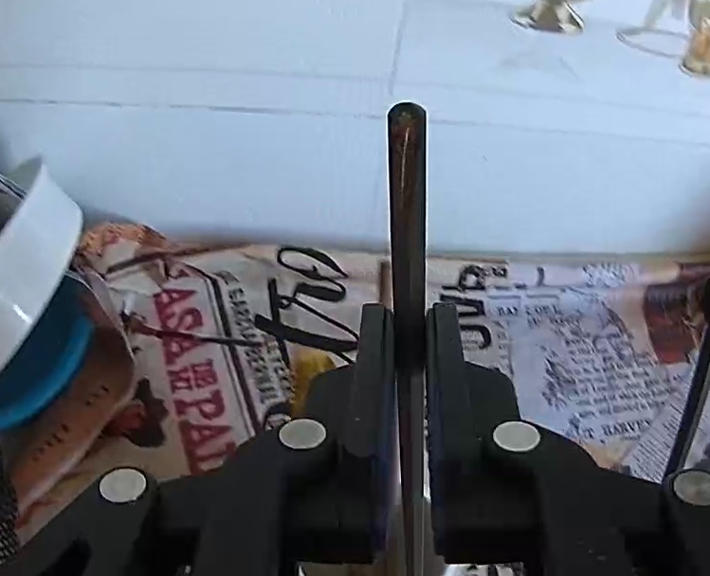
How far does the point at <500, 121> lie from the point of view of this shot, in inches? Around 16 in.
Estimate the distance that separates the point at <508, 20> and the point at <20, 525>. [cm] Around 48 cm.
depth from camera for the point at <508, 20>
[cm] Around 34 cm.
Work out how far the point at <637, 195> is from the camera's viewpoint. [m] Around 0.46 m.
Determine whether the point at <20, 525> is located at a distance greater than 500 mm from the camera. No.
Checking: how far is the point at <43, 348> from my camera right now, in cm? Around 37 cm.
